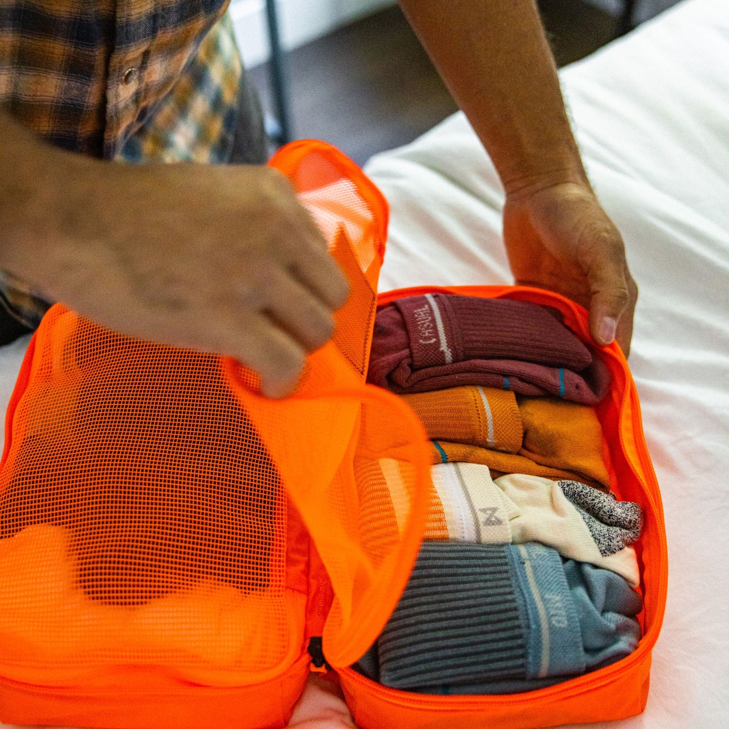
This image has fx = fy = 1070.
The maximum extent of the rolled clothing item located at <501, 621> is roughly 174 mm.
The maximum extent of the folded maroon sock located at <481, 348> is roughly 164 mm.
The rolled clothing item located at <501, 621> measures 88 mm across.
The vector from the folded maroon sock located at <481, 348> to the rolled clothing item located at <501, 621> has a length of 195 mm.
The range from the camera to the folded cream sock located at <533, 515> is 677 mm.
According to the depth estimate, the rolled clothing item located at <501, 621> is 634 mm from the camera.
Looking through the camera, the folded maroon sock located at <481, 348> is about 740 mm away.
